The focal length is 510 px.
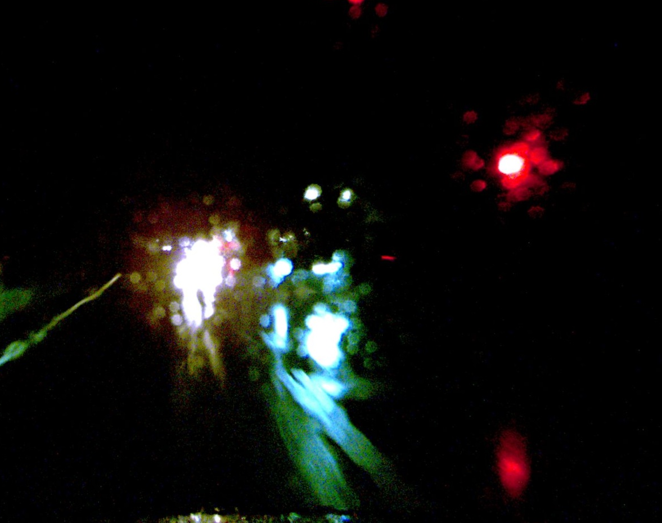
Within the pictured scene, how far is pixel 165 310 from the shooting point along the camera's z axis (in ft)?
39.5

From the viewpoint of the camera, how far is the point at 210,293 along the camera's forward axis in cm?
1615

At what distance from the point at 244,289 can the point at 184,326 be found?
42522 millimetres

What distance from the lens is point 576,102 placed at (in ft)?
39.0

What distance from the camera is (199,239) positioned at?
1833 inches

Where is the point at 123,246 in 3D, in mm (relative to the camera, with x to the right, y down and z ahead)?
(-23870, -1731, 56516)

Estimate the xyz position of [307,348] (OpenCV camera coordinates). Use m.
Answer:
(-0.37, 1.38, 8.36)

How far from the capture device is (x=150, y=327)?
383 inches

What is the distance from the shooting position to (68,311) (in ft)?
35.7

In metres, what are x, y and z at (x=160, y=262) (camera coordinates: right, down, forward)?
(-12.08, 0.14, 35.46)

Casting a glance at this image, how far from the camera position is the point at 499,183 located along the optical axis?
11.9 m

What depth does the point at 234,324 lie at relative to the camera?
407 inches

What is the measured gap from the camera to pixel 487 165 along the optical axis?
3873 centimetres
